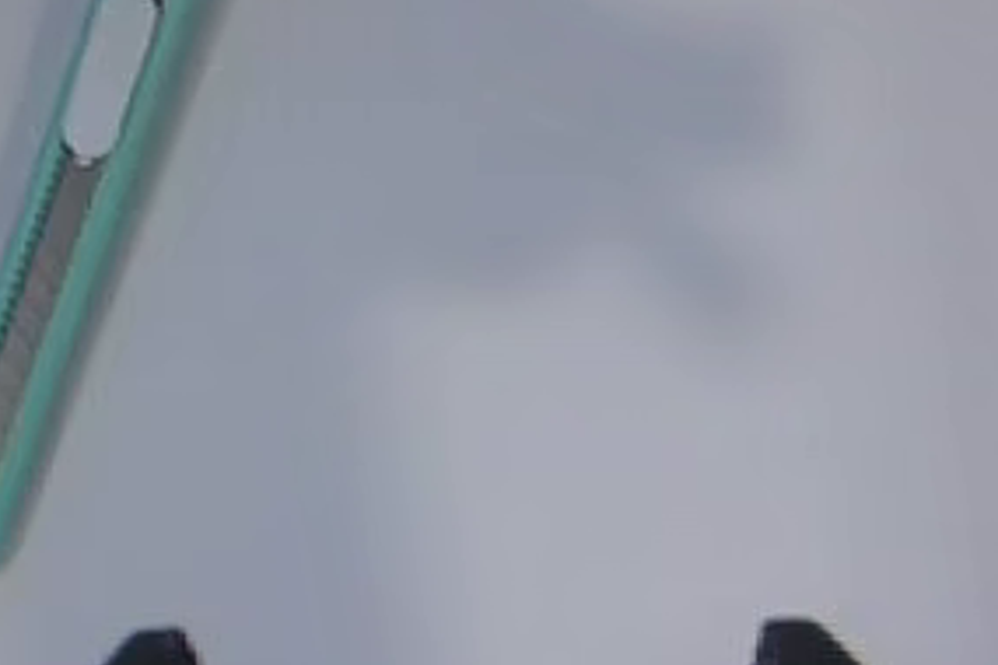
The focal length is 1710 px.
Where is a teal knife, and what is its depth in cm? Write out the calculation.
Pixel: (61, 225)
Opposite edges: (24, 214), (120, 248)
Size in pixels = √((120 - 24)² + (248 - 214)²) = 102 px
True size ≈ 1.6 cm
Distance = focal length × true size / size in pixels = 1710 × 1.6 / 102 = 26.8 cm
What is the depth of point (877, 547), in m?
0.288
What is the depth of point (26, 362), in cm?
28.4
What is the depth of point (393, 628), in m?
0.292
